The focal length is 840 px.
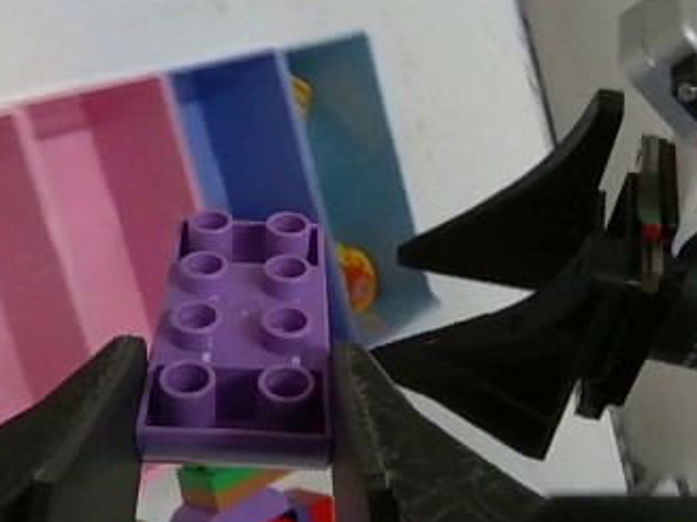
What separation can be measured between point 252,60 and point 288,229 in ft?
0.860

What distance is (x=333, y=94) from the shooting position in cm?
50.4

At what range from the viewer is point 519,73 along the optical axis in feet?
2.416

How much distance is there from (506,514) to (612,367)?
0.247m

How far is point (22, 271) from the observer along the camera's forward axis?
35.4 cm

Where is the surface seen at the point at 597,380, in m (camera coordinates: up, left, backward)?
(-0.043, -0.090, -0.312)

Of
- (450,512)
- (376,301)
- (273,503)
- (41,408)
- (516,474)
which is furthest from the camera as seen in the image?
(516,474)

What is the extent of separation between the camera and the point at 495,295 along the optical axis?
68.6 centimetres

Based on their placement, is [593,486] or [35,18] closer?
[35,18]

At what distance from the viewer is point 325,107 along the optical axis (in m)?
0.513

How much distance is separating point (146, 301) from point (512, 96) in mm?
413

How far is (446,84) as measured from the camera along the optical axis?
2.154 feet

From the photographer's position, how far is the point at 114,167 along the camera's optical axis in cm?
41.2

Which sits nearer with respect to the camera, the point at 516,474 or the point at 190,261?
the point at 190,261

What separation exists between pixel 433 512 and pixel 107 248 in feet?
1.218

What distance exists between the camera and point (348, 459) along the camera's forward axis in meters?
0.104

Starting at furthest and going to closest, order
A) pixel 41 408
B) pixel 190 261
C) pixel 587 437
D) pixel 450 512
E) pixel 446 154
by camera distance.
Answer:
1. pixel 587 437
2. pixel 446 154
3. pixel 190 261
4. pixel 41 408
5. pixel 450 512

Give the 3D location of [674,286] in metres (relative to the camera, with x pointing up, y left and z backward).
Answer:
(-0.009, -0.111, -0.296)

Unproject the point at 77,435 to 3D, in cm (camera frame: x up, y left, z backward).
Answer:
(-2.1, 3.2, -9.6)

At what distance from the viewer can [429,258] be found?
0.402m

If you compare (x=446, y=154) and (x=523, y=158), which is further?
(x=523, y=158)

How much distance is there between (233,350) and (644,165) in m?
0.213

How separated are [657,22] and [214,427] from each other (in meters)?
0.199
